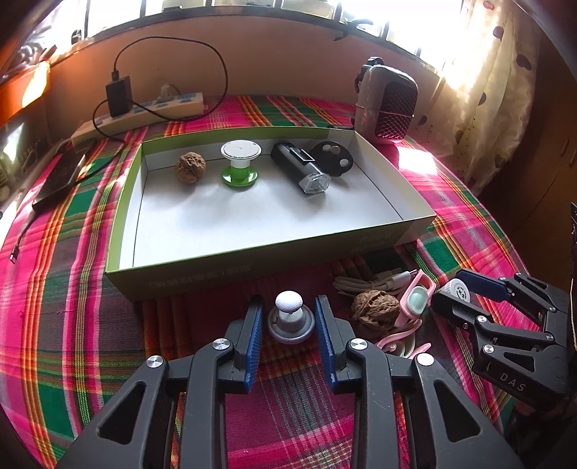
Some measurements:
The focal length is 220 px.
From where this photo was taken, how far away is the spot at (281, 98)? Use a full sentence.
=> The image puts the spot at (281, 98) at a depth of 407 millimeters.
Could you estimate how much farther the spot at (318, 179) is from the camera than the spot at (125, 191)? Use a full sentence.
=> The depth of the spot at (318, 179) exceeds that of the spot at (125, 191) by 61 millimeters.
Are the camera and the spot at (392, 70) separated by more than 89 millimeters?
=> Yes.
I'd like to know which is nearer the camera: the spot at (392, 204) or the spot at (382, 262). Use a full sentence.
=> For the spot at (392, 204) versus the spot at (382, 262), closer to the camera is the spot at (382, 262).
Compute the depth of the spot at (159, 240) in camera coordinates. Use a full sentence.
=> Along the camera's viewing axis, the spot at (159, 240) is 141 millimeters out.
